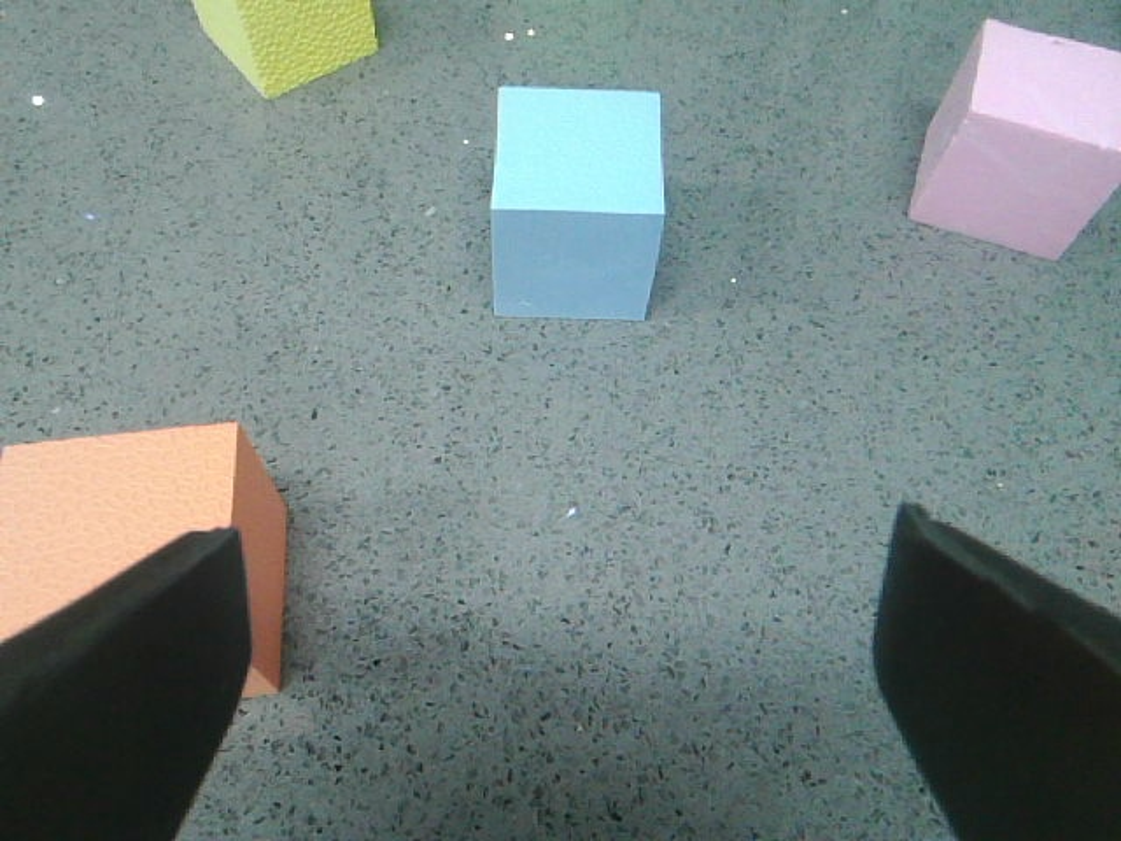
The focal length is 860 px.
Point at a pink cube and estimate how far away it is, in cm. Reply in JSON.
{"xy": [1022, 153], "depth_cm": 32.6}
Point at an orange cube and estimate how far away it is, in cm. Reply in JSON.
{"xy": [88, 503], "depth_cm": 22.1}
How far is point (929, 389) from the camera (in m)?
0.324
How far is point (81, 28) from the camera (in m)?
0.413
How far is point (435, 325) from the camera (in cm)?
33.1
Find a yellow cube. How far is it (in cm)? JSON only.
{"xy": [282, 42], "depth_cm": 37.7}
